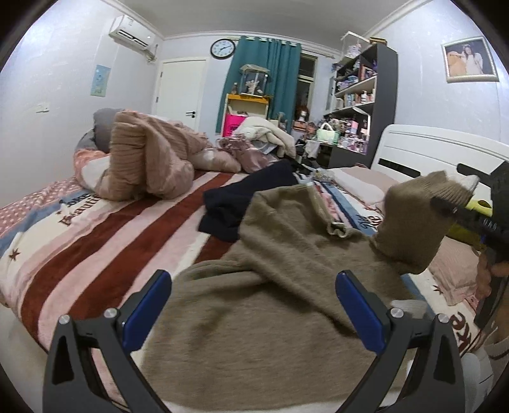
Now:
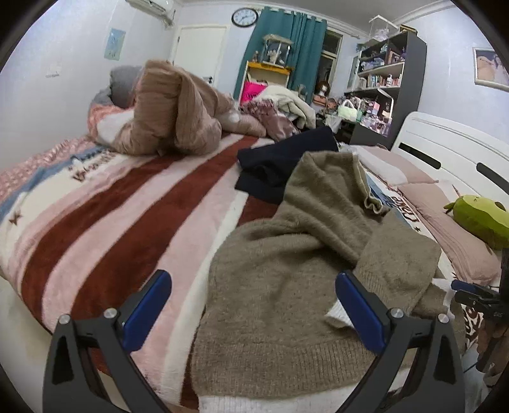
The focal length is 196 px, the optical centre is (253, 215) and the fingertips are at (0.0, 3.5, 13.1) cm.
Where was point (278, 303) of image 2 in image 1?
[213, 333]
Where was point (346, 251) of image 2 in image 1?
[289, 284]
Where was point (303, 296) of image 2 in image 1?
[239, 327]
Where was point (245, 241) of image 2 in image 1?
[185, 281]
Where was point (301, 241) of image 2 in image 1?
[240, 278]
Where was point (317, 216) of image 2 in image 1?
[264, 253]
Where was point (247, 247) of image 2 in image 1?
[184, 286]
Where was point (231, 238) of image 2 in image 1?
[178, 278]
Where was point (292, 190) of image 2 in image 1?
[244, 229]
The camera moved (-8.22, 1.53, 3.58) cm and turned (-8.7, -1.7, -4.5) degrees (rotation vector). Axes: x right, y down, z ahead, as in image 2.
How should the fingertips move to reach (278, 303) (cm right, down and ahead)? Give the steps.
Same point in image 1: (213, 333)
Lens distortion: too large to triangulate
Depth by eye ≈ 19.6 cm
Right of the camera ≈ 2.7 cm
Down from the camera ≈ 9.5 cm
Offset = (right, down, depth) - fingertips = (2.7, 9.5, 19.6) - (0.0, 3.5, 13.1) = (2.7, 6.0, 6.5) cm
Would closing now pinch that exact spot? no
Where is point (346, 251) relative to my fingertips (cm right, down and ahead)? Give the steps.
Same point in image 1: (289, 284)
Lens distortion: too large to triangulate
Depth by eye ≈ 25.4 cm
Right of the camera ≈ 13.3 cm
Down from the camera ≈ 5.1 cm
Offset = (right, down, depth) - fingertips = (13.3, 5.1, 25.4) - (0.0, 3.5, 13.1) = (13.3, 1.6, 12.3) cm
Would closing now pinch that exact spot? no
